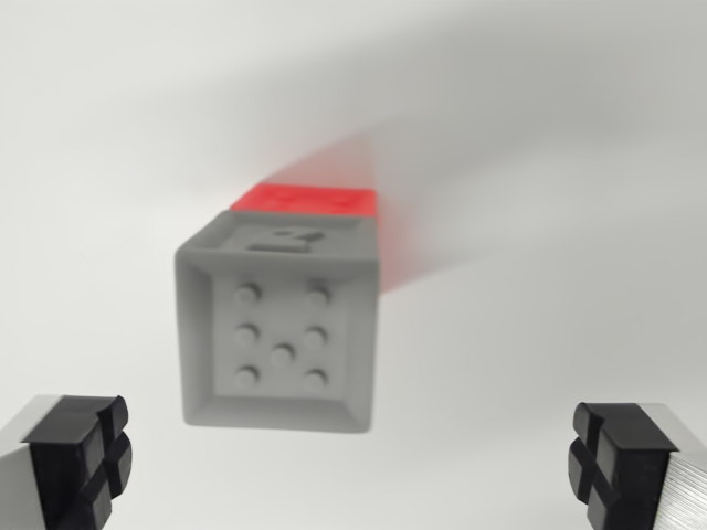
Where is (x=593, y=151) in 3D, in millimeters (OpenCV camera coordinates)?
(101, -50, 246)

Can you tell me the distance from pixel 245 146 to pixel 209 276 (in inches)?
4.26

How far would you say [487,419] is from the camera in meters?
0.28

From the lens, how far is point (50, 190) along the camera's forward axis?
25.4 centimetres

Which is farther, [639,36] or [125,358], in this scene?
[125,358]

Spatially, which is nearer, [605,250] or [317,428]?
[317,428]

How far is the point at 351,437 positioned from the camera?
0.29 meters

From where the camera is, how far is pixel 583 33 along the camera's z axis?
233 mm

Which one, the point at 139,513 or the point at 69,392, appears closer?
the point at 69,392

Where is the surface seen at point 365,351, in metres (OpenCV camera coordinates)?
(0.001, 0.024, 0.160)

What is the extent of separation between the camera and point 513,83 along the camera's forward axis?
0.24 m

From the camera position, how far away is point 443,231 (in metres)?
0.26

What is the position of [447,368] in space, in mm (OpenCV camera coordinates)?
(42, 50, 277)

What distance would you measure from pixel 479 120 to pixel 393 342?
0.11 metres

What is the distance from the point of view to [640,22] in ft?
0.76

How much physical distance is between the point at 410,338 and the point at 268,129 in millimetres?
118

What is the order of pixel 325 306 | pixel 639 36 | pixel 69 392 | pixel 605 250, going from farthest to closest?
1. pixel 69 392
2. pixel 605 250
3. pixel 639 36
4. pixel 325 306

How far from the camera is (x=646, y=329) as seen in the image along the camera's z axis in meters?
0.27

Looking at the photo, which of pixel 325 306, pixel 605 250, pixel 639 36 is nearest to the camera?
pixel 325 306

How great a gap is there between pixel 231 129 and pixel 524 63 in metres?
0.13

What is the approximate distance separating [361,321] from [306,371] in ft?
0.08

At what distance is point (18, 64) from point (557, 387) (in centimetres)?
28.6

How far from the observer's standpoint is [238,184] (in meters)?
0.25
